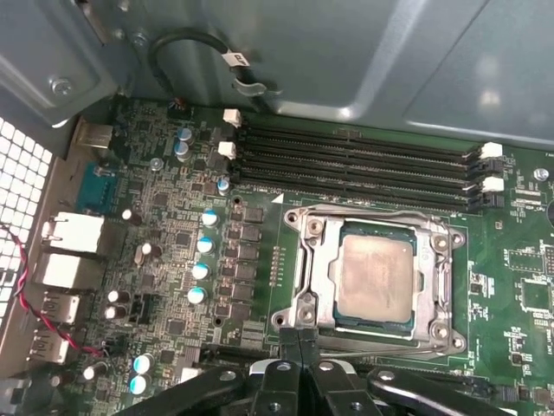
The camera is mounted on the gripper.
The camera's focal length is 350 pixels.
- distance from the cpu located at 375,275 to the cover located at 371,221: 2.9 cm
- the cover located at 371,221 camera depth: 18.9 cm
- camera-to-cpu located at 375,275 distance: 17.9 cm
- camera proximity pixel 536,61 vs pixel 383,232: Pixel 536,61
- pixel 125,57 depth value: 15.8 cm
- 3D distance between pixel 536,61 and pixel 57,269: 23.0 cm
